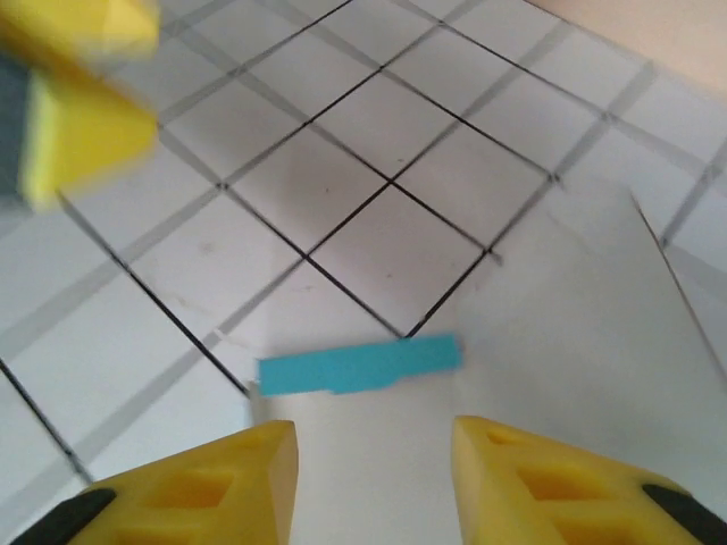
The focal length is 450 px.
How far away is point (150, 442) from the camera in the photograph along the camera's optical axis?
0.28 meters

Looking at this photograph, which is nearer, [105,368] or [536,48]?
[105,368]

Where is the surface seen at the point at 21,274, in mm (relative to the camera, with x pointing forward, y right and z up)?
(335, -258, 2)

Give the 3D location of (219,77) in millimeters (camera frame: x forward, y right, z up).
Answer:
(437, -141, 196)

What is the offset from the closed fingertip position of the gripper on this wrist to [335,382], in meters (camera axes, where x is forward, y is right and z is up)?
(0.182, -0.019, -0.030)

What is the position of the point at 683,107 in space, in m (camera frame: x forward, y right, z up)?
(0.430, 0.310, 0.165)

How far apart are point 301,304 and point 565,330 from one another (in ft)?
0.63

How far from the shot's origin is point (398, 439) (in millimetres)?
287

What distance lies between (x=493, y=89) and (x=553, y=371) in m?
0.28

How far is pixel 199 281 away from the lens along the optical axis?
1.101 ft

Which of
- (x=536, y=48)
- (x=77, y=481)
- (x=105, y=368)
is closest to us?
(x=77, y=481)

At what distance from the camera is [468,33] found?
475mm

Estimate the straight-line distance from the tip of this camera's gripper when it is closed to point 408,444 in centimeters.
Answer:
20.8

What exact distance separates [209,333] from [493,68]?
0.37 m

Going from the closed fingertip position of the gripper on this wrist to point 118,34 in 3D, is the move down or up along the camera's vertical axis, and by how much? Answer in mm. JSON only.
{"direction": "up", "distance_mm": 137}

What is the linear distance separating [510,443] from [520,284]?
280 mm

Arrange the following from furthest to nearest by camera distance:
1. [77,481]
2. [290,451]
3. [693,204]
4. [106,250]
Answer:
1. [693,204]
2. [106,250]
3. [77,481]
4. [290,451]

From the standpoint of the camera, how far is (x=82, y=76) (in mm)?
117

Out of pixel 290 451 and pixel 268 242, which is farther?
pixel 268 242

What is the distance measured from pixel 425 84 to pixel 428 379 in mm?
291

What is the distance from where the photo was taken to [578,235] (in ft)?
1.18

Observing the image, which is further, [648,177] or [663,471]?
[648,177]

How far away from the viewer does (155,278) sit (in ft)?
1.10

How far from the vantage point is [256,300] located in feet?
1.08

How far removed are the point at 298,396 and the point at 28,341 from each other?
7.66 inches

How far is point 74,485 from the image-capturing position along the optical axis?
270mm

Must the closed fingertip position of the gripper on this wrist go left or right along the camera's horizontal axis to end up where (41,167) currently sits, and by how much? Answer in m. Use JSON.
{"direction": "left", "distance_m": 0.083}
